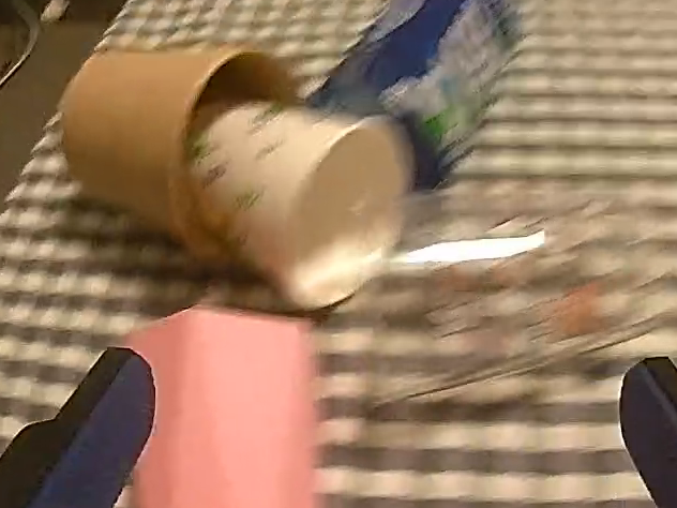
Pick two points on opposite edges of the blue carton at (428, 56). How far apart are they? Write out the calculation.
True span ≈ 6.4 cm
Edge pixels: (376, 15), (490, 105)
Span in pixels = √((490 - 376)² + (105 - 15)²) = 145 px
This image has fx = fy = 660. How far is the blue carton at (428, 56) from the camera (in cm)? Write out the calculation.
Distance from the camera = focal length × true span / span in pixels = 660 × 6.4 / 145 = 29.1 cm
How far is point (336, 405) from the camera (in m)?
0.233
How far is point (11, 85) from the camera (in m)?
0.767
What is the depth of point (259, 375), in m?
0.190
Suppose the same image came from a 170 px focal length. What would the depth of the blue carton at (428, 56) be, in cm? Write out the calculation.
Distance from the camera = focal length × true span / span in pixels = 170 × 6.4 / 145 = 7.5 cm
